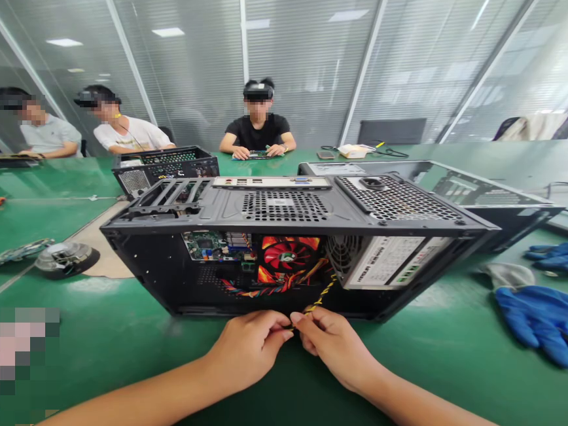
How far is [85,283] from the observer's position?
1.144 feet

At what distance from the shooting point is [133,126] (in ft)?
4.653

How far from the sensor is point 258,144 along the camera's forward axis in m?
1.532

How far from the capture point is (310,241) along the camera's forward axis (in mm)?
330

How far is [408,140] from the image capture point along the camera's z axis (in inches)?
71.54

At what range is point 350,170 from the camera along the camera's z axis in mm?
675

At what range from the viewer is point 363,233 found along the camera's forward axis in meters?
0.197

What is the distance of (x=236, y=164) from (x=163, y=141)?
81.8cm

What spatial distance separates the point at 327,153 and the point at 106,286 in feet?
4.277

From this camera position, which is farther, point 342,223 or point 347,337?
point 347,337

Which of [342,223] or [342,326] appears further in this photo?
[342,326]

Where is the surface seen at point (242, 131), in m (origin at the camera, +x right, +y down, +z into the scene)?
(-0.299, -0.754, 1.455)

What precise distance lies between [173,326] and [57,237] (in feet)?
1.861

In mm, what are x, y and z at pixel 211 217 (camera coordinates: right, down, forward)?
(-70, 6, 189)

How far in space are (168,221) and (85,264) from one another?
0.422 m

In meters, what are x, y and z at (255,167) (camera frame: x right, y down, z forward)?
(-0.175, -0.348, 1.209)

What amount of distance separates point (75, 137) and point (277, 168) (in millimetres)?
1836

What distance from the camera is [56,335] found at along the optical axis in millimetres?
265

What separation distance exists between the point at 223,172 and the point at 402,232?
97.7 cm

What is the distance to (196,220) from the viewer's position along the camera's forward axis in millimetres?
182
